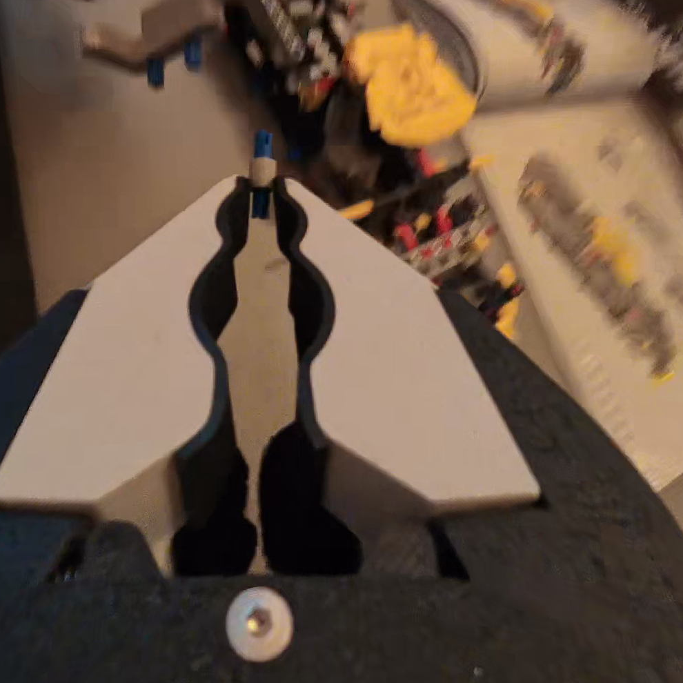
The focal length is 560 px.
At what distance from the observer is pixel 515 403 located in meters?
0.08

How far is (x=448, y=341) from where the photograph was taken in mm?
89

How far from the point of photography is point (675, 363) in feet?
1.34

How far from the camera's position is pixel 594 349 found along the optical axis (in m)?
0.38

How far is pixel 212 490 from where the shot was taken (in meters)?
0.08

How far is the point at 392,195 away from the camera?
271mm

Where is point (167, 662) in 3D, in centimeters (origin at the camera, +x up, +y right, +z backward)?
(-2.6, -1.5, -5.1)

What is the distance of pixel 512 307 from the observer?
0.33m

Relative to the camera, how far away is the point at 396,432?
0.250 ft

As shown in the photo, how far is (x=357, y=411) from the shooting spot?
78 mm
